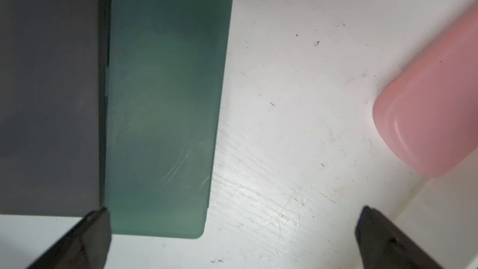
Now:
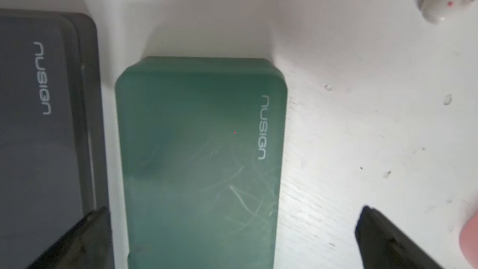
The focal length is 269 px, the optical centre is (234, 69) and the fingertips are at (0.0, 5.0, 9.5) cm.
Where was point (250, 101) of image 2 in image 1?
out of view
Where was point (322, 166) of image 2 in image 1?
[267, 28]
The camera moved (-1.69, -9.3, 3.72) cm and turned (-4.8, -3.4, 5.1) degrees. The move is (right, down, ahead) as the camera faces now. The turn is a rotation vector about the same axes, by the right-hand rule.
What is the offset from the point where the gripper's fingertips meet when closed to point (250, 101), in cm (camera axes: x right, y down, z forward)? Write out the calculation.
Match in image 1: out of view, so can't triangulate
Depth by eye ≈ 10.7 cm
Right of the camera = (x - centre x) · depth / focal length = (250 - 234) · 10.7 / 269 = 0.6 cm
Down from the camera = (y - centre y) · depth / focal length = (101 - 69) · 10.7 / 269 = 1.3 cm
Offset = (right, down, depth) - fingertips = (0.6, 1.3, 10.7) - (0.0, 5.0, 9.5) = (0.6, -3.7, 1.2) cm
Between the fingers? no
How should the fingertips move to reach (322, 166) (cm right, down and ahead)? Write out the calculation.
Match in image 1: (267, 28)
Lens distortion: small
With the camera's turn undone = (267, 28) rotated by (4.8, 3.4, -5.1) degrees = (279, 1)
Disparity in y = 1 - 166 = -165 px
Pixels from centre = 1 - 69 = -68 px
Depth = (focal length · move down - pixels from centre · move ahead) / disparity = (269 · (-9.3) - (-68) · 3.72) / (-165) = (-2501.7 - (-252.96)) / (-165) = -2248.74 / (-165) = 13.6 cm
Right of the camera ≈ 4.5 cm
Down from the camera ≈ 4.6 cm
Offset = (right, down, depth) - fingertips = (4.5, 4.6, 13.6) - (0.0, 5.0, 9.5) = (4.5, -0.4, 4.1) cm
Between the fingers? no
